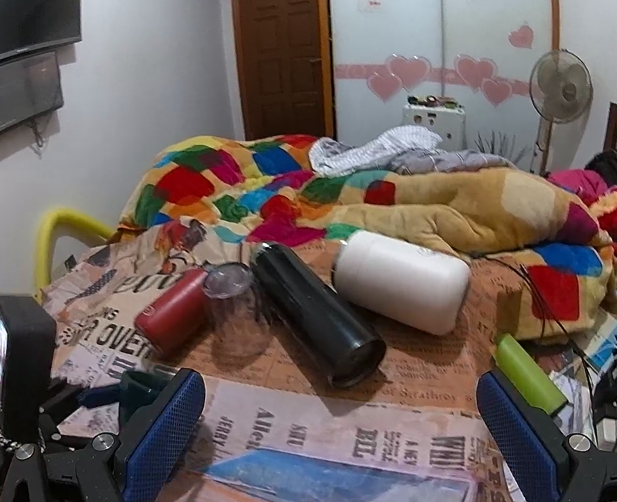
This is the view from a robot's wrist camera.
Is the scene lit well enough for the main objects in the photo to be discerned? Yes, the lighting is sufficient for the main objects to be discerned.
Give me the range from the camera to the green bottle at <526, 371>. Report lengths in metres. Leave out the unit. 0.37
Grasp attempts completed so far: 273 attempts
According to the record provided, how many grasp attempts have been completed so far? The record states that 273 grasp attempts have been completed so far.
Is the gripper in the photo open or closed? The gripper is open, with its two blue-padded fingers held well apart.
Give me the direct distance from the green bottle at <526, 371> to the spot at <199, 80>. Report lengths in metres. Leave out the unit. 2.67
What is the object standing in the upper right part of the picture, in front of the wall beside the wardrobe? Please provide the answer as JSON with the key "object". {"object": "electric fan"}
The spot at <200, 224> and the spot at <80, 214>: how much farther off is the second one? Report lengths in metres. Leave out the unit. 0.59
